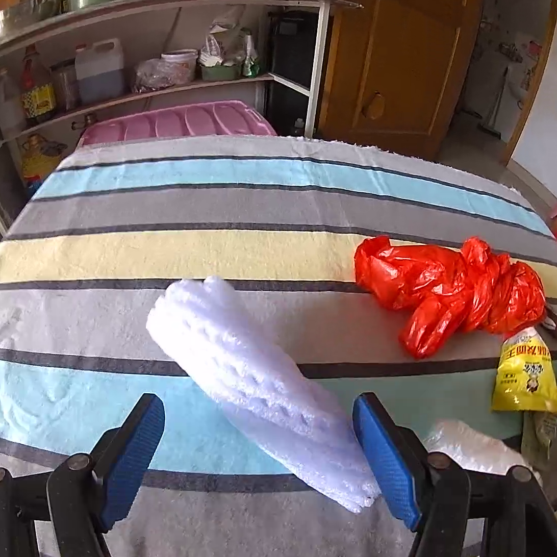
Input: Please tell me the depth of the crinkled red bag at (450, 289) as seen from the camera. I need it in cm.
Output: 13.7
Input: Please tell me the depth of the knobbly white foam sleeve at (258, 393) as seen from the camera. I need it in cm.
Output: 11.0
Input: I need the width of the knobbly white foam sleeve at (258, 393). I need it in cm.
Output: 3.3
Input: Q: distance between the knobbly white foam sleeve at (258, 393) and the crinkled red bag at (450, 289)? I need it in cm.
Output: 10.8
